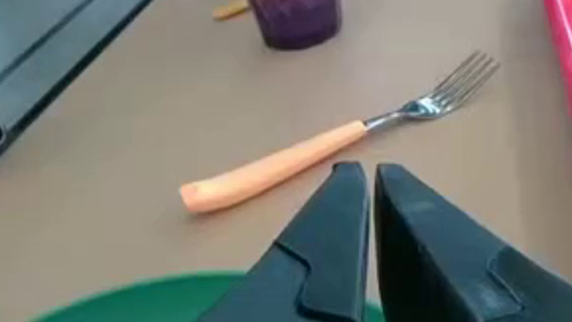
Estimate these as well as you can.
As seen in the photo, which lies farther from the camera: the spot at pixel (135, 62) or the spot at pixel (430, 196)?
That's the spot at pixel (135, 62).
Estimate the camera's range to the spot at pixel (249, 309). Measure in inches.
It's about 2.5 in away.
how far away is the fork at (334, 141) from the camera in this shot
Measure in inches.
It's about 14.5 in away.
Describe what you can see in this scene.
A fork with a light orange handle lies on a beige surface, with a dark gripper reaching in from the bottom. Part of a round green object shows at the bottom edge, and a dark purple object sits at the top. A grey object is partly visible at the upper left, and something bright pink is at the right edge.
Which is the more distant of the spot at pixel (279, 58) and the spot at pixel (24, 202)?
The spot at pixel (279, 58), I'd say.
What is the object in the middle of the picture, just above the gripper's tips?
It is a fork with a light orange handle and metal tines.
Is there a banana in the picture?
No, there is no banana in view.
